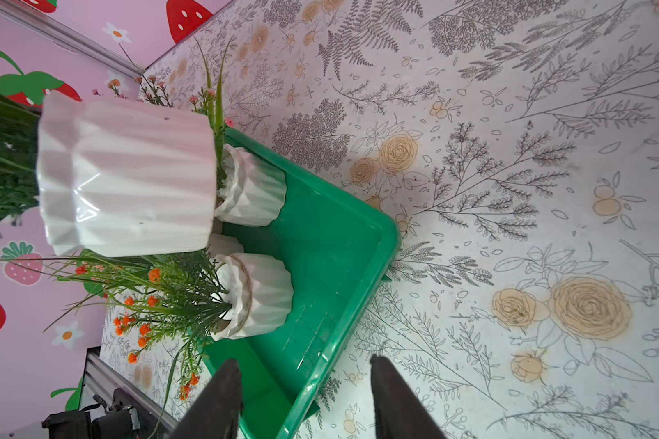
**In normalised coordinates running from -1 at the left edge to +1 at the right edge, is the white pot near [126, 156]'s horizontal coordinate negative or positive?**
negative

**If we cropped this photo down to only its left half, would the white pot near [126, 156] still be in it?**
yes

